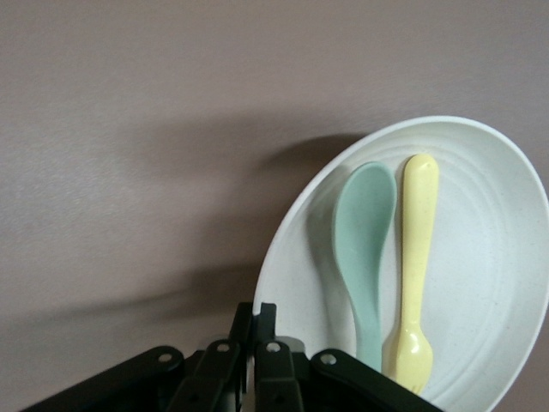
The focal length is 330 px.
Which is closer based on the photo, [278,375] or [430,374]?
[278,375]

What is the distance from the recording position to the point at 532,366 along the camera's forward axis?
0.839ft

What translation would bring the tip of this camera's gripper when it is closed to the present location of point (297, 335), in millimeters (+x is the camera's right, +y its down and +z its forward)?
(21, 4, 10)

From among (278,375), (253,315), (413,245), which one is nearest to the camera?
(278,375)

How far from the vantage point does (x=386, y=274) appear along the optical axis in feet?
0.636

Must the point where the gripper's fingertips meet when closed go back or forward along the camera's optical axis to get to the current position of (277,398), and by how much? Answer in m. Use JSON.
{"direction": "back", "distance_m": 0.078}

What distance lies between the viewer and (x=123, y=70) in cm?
16.6

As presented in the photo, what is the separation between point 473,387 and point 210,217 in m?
0.193

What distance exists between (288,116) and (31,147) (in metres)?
0.132

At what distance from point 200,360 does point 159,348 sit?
1.5 centimetres

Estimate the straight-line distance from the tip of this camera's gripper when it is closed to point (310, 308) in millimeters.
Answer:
32

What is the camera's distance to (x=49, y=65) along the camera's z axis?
15.9cm

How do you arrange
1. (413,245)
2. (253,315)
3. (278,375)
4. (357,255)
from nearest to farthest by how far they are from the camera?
(278,375) < (253,315) < (357,255) < (413,245)

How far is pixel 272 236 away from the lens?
196mm

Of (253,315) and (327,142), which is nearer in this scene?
(253,315)

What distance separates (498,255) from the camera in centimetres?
20.5

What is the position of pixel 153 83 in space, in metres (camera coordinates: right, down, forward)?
(-0.064, -0.065, 0.171)

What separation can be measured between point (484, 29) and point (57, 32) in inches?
9.66

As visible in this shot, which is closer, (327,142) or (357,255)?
(357,255)

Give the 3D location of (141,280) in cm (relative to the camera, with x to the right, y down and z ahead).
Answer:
(-7.4, 3.9, 18.1)

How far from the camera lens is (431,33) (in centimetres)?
20.3

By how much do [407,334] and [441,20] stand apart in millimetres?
193

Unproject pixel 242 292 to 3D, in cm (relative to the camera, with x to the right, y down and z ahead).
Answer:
(-2.1, 4.9, 19.6)

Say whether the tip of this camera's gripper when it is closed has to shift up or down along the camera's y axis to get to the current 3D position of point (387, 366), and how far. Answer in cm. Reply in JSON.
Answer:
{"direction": "down", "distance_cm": 3.2}

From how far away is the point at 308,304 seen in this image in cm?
17.6

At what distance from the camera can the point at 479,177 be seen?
0.187m

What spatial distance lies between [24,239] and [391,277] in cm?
19.8
